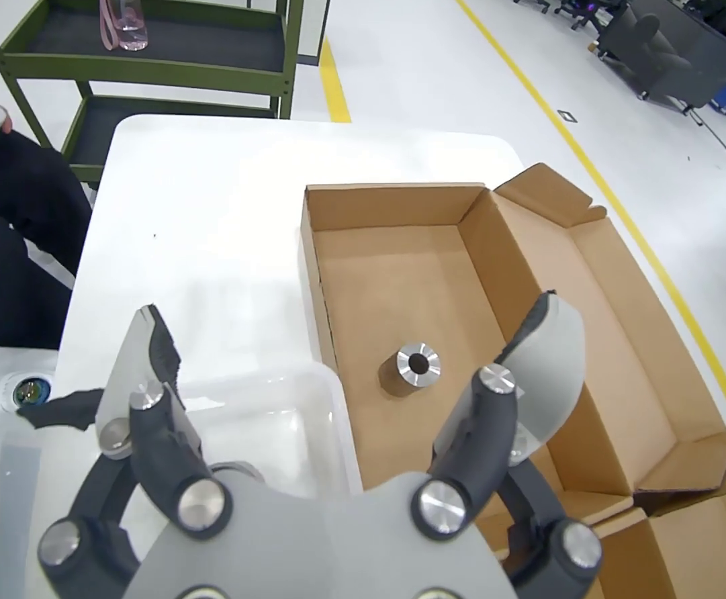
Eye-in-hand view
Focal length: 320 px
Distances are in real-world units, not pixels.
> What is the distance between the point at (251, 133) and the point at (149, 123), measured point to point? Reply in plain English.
In the real scene, the point at (251, 133) and the point at (149, 123) are separated by 0.134 meters, point to point.
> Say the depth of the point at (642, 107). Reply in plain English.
Seen from the camera, the point at (642, 107) lies at a depth of 2.379 meters.
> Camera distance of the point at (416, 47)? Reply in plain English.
The camera sees the point at (416, 47) at a depth of 1.933 meters.
